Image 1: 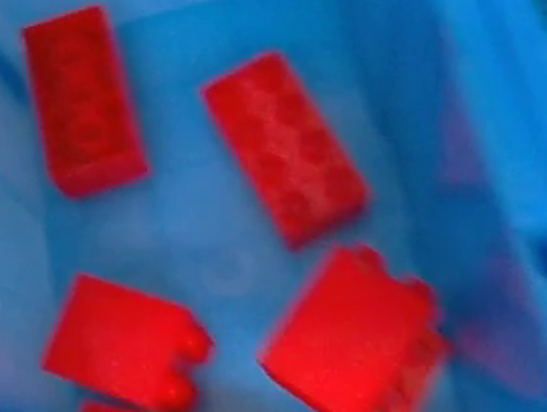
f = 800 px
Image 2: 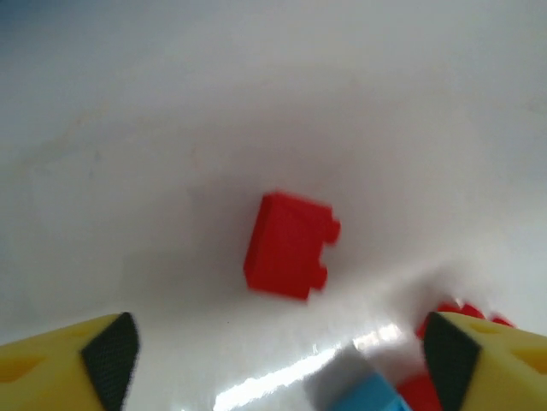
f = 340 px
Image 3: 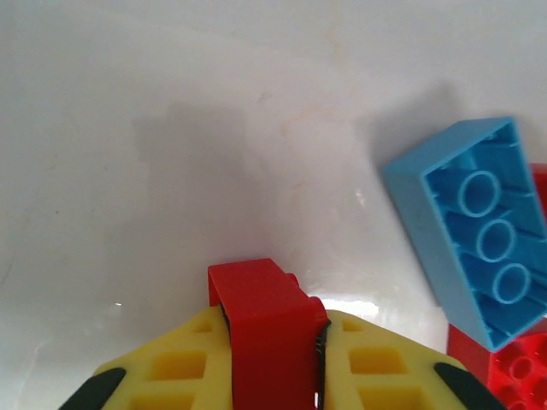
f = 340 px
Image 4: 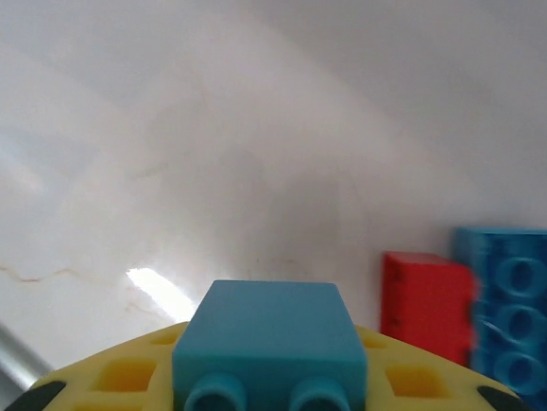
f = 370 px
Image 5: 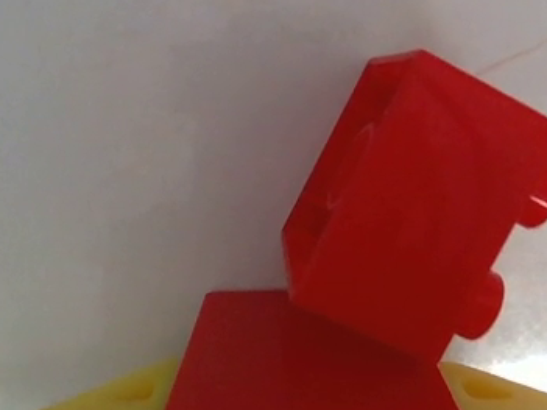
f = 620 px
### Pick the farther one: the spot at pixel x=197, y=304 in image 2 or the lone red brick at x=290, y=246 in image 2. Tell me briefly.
the spot at pixel x=197, y=304 in image 2

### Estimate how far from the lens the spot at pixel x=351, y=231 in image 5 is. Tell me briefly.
The spot at pixel x=351, y=231 in image 5 sits about 0.070 m away.

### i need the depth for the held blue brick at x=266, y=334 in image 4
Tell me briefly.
Approximately 0.064 m.

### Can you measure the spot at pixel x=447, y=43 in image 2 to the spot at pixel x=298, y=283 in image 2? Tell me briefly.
Somewhere around 0.123 m.

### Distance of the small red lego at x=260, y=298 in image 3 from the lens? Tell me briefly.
0.078 m from the camera.

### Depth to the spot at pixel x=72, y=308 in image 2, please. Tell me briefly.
Somewhere near 0.124 m.

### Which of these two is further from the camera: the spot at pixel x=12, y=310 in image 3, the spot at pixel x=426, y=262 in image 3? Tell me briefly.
It would be the spot at pixel x=426, y=262 in image 3.

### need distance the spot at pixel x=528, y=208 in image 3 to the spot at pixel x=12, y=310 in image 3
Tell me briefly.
It's about 0.145 m.

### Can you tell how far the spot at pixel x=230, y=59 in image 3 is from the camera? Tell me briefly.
It's 0.092 m away.

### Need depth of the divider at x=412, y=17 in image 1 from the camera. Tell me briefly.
0.203 m, roughly.

